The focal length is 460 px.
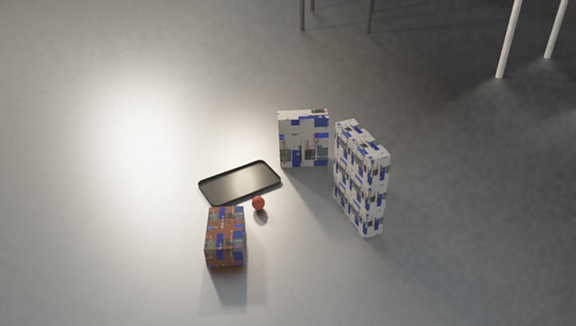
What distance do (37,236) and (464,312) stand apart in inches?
47.07

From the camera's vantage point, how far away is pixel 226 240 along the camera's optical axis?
4.006 ft

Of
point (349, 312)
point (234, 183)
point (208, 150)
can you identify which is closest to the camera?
point (349, 312)

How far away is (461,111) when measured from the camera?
187.6 cm

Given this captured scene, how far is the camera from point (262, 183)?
151.9 centimetres

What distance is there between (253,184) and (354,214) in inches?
14.47

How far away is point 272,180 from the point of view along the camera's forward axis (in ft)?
5.017

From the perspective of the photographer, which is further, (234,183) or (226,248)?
(234,183)

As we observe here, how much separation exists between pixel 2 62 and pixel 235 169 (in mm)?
1668

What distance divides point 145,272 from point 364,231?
605mm

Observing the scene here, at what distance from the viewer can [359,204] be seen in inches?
50.04

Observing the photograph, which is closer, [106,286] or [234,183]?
[106,286]

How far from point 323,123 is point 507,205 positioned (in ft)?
2.022

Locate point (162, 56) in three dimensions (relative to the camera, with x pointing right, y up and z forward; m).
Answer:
(-0.670, 0.569, 2.439)

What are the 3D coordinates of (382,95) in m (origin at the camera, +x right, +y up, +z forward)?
(0.414, 0.295, 2.006)

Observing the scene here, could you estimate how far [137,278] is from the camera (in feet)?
3.957

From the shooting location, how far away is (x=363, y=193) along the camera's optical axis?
4.029 feet

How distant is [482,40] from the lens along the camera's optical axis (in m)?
2.493

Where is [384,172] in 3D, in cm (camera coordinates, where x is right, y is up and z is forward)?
(25.0, -2.4, 118.3)

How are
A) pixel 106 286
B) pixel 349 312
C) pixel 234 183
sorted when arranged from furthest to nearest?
pixel 234 183, pixel 106 286, pixel 349 312

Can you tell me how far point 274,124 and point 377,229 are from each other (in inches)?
27.57

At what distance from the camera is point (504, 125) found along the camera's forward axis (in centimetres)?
177.3

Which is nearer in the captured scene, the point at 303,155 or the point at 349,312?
the point at 349,312
